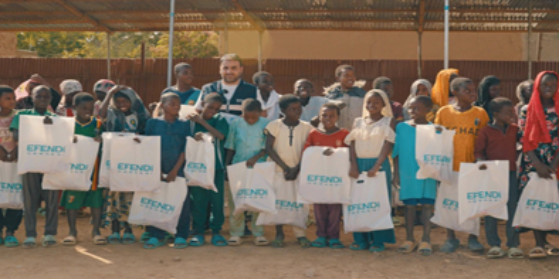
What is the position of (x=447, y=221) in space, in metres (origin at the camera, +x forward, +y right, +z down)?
(6.27, 1.52, 0.75)

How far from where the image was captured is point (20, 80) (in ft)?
39.0

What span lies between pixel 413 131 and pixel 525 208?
1.19m

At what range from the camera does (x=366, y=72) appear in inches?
434

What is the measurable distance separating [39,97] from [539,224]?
473 cm

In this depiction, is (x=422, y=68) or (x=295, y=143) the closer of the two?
(x=295, y=143)

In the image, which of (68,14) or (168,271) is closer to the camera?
(168,271)

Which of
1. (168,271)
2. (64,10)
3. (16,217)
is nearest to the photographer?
(168,271)

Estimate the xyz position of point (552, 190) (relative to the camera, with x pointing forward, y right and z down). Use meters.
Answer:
(5.96, 2.37, 0.44)

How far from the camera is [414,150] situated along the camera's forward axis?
20.5 ft

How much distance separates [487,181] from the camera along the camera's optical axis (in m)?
5.90

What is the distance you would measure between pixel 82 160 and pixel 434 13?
6.46 metres

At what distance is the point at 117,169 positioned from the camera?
639 cm

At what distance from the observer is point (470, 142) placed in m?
6.26

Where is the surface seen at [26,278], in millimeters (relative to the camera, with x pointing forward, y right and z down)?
(5691, -2028, 1115)

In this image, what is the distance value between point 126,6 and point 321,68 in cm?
313

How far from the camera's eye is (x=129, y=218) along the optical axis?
6541mm

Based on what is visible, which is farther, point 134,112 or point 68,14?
point 68,14

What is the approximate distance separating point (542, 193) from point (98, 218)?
417cm

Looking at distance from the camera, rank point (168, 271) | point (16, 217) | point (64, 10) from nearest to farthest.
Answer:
point (168, 271)
point (16, 217)
point (64, 10)

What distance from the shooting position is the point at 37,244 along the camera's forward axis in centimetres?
683

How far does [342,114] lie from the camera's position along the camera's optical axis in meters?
7.39

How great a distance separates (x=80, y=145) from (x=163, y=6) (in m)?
4.54
